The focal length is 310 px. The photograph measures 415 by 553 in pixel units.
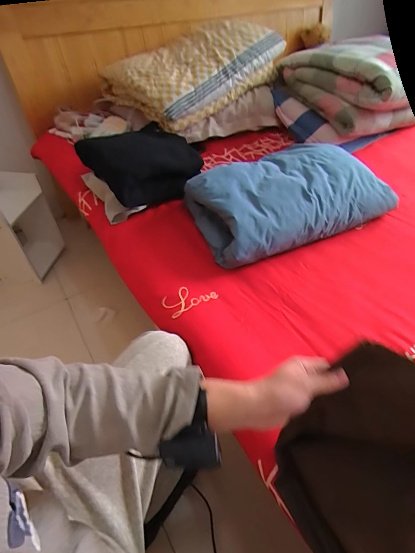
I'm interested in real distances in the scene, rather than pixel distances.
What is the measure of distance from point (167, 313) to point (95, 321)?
2.209ft

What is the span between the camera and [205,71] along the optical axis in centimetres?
133.4

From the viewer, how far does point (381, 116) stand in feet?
4.319

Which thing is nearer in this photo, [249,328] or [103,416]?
[103,416]

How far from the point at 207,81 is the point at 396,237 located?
3.352 feet

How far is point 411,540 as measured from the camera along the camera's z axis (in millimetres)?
384

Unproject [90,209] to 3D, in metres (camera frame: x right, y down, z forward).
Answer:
(-0.370, -0.211, 0.979)

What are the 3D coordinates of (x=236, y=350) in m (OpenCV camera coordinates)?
(0.062, 0.158, 0.659)

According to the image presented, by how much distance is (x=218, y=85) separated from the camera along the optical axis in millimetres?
1322

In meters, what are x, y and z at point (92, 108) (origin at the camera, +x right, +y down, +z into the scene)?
(-0.517, -0.755, 1.386)

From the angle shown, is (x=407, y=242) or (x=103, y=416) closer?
(x=103, y=416)

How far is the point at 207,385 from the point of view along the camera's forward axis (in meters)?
0.405

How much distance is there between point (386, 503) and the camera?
0.410 meters

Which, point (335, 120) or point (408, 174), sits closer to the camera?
point (408, 174)

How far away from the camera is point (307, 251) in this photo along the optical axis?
84.7 cm

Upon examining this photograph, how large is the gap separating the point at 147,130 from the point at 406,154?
43.10 inches

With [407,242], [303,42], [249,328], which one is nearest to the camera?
[249,328]

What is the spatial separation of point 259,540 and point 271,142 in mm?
1513

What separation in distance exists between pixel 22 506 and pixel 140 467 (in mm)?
309

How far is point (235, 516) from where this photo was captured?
89.8cm

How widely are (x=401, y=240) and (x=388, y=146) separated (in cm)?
73.8

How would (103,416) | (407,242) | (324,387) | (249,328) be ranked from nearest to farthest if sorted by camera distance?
(103,416) < (324,387) < (249,328) < (407,242)

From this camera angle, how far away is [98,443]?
36.3cm
